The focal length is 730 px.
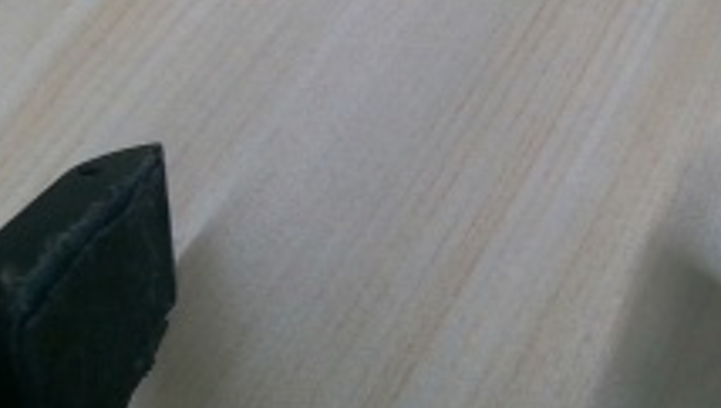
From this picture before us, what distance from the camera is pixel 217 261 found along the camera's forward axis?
10.7 cm

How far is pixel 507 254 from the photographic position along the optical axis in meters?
0.107

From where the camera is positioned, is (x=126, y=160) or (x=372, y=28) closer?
(x=126, y=160)

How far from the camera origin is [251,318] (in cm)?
10.4

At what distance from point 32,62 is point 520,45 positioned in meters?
0.082

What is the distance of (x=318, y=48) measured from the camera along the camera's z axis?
121 millimetres

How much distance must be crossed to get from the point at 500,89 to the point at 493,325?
38mm

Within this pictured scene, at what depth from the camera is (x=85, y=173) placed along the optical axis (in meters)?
0.082

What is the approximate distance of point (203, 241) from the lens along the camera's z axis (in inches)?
4.28

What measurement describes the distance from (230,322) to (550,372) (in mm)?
44

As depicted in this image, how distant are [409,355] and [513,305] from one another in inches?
0.64

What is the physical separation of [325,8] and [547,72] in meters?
0.039

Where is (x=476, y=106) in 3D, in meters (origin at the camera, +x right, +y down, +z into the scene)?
(0.019, -0.016, 0.116)

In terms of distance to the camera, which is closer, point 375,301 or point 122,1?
point 375,301

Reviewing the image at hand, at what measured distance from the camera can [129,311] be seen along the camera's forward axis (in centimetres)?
7.9

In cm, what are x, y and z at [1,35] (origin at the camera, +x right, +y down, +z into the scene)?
(-6.1, -2.9, 12.4)

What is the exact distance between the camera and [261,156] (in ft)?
0.373

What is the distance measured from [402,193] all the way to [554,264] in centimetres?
2.5

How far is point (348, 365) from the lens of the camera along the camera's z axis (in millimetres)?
101

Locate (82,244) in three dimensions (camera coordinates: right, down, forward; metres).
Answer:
(-0.026, 0.004, 0.070)

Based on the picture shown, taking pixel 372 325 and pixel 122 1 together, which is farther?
pixel 122 1
